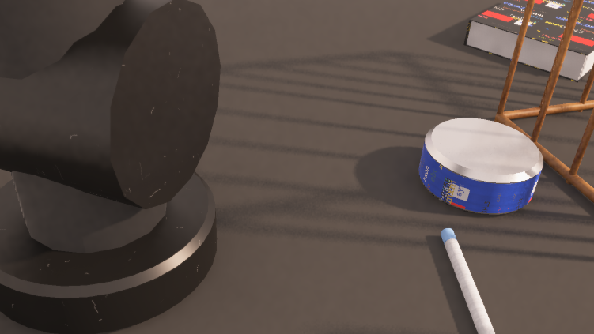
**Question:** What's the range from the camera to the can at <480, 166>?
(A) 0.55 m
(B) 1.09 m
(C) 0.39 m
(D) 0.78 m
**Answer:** (C)

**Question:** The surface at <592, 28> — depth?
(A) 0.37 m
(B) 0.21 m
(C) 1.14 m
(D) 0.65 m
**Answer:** (D)

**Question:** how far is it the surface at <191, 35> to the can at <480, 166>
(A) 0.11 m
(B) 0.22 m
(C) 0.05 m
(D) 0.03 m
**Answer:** (B)

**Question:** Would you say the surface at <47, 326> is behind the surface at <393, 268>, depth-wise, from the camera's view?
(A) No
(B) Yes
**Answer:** (A)

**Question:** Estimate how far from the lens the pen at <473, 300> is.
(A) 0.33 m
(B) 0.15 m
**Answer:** (A)

